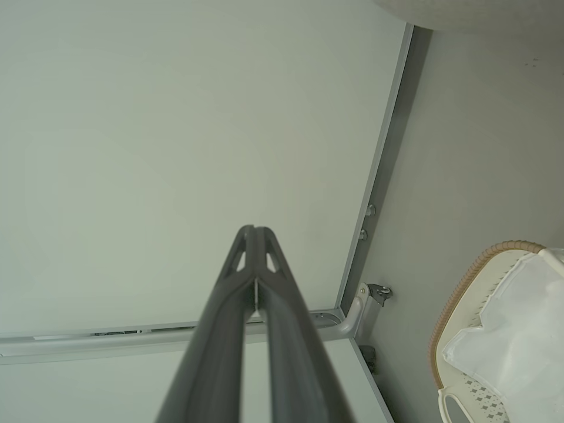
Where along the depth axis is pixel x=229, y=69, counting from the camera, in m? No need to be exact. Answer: 0.60 metres.
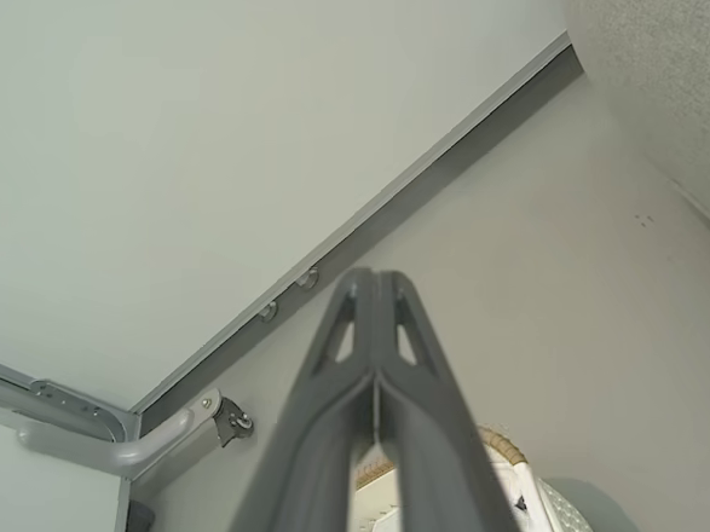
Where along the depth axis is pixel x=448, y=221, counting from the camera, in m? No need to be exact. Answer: 0.80 metres.
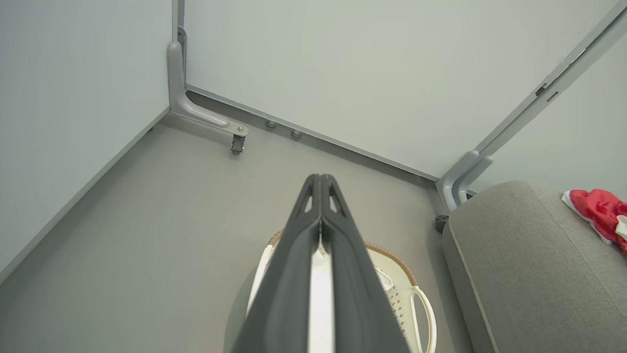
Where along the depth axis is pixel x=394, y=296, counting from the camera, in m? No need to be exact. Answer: 0.46 metres.
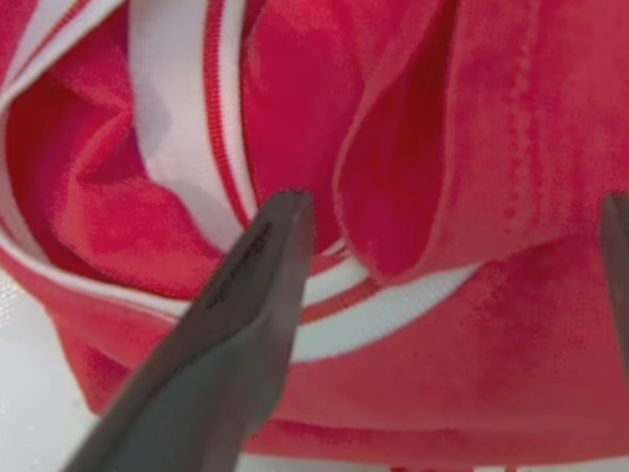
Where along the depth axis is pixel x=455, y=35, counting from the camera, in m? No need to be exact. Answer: 0.11 metres.
